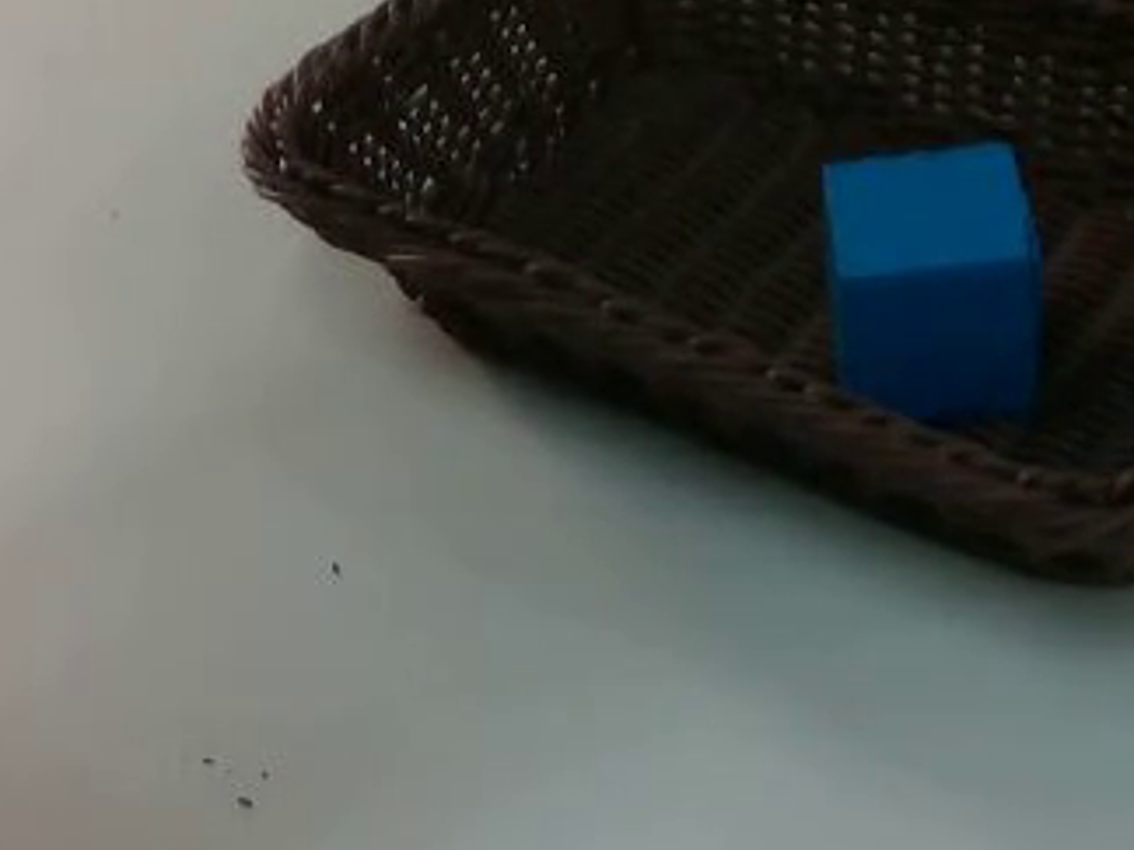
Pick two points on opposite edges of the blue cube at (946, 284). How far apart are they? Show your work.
Physical size: about 5.1 cm
Endpoints: (835, 294), (1041, 276)
Size in pixels = sqrt((1041 - 835)^2 + (294 - 276)^2) = 207 px
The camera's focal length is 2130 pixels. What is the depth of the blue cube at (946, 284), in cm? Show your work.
Distance = focal length * physical size / size in pixels = 2130 * 5.1 / 207 = 52.5 cm
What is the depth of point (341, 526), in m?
0.567
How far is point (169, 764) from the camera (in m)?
0.516
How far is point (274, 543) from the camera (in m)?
0.565
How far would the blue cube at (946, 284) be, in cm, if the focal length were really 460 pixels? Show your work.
Distance = focal length * physical size / size in pixels = 460 * 5.1 / 207 = 11.3 cm
